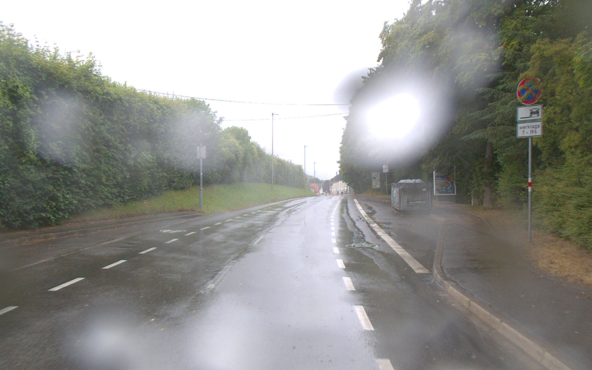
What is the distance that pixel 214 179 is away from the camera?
115ft

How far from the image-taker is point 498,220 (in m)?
17.9

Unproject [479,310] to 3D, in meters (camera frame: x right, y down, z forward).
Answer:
(2.22, 1.45, 6.32)

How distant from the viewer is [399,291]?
716 cm

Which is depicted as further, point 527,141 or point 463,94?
point 463,94

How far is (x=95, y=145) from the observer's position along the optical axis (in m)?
17.7

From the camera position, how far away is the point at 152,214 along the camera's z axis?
70.3 feet

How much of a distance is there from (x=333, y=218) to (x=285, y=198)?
29514mm

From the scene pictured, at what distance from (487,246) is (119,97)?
528 inches

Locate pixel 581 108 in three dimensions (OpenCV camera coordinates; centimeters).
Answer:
(562, -144, 1024)

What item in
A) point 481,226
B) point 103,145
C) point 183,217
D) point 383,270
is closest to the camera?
point 383,270

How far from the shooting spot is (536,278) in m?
7.71

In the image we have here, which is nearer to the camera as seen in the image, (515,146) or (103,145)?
(515,146)

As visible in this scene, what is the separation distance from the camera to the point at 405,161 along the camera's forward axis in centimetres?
4316

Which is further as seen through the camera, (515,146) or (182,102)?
(182,102)

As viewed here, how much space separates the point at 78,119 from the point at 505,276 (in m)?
13.3

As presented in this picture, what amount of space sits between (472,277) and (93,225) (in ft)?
41.2

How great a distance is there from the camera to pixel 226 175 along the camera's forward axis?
3723 cm

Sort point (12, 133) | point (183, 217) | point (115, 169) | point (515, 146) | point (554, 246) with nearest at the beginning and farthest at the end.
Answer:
point (554, 246), point (12, 133), point (515, 146), point (115, 169), point (183, 217)

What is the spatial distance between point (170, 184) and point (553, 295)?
2191 centimetres

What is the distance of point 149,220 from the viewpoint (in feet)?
63.4

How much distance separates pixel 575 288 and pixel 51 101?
1343 cm

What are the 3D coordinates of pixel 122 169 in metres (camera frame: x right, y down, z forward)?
(-6.63, -0.58, 20.02)
